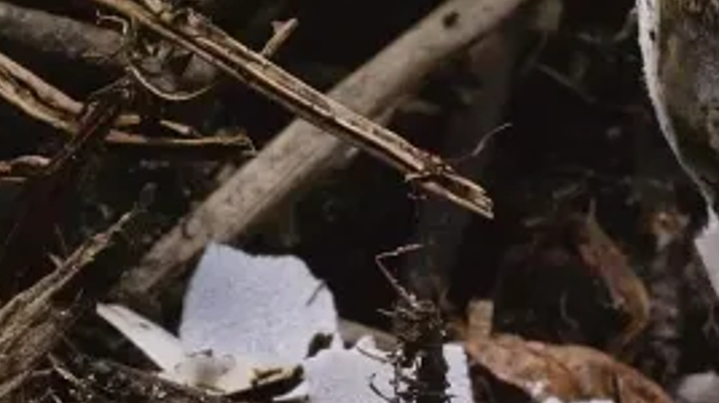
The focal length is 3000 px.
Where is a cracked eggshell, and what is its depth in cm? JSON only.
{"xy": [237, 321], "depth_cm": 18.5}
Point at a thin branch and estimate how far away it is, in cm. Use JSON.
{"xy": [393, 76], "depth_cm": 19.6}
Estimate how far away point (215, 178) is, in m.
0.19
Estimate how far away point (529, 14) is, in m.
0.21
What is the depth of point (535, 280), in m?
0.20
